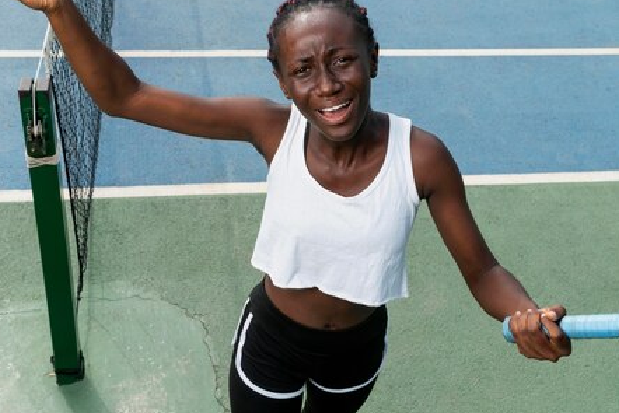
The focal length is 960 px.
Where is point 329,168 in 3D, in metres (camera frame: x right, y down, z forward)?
(0.07, -0.13, 3.17)

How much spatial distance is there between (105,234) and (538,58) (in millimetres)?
4497

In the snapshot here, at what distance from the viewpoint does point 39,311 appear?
531 cm

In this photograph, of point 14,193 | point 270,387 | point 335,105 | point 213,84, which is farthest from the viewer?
point 213,84

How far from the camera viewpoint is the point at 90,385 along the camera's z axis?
193 inches

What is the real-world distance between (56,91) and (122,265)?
4.97ft

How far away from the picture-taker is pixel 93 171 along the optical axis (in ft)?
20.5

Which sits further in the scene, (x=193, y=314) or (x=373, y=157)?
(x=193, y=314)

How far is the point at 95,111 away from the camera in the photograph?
6.47m

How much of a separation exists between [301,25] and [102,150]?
4123 mm

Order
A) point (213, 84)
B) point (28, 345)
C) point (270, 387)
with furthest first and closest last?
point (213, 84) → point (28, 345) → point (270, 387)

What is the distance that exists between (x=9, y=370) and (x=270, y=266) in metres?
2.26

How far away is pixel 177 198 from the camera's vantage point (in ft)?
20.8

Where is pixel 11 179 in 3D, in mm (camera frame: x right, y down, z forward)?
(-1960, -176, 6319)

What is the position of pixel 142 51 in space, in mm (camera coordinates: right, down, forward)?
(-1424, -1322, 8124)

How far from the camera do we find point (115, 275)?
563 cm

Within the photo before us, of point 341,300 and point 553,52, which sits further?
point 553,52

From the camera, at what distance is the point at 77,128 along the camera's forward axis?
222 inches

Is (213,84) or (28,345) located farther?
(213,84)

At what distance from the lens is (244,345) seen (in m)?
3.52

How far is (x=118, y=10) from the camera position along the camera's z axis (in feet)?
28.6

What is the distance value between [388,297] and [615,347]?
101 inches

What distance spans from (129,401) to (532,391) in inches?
81.8
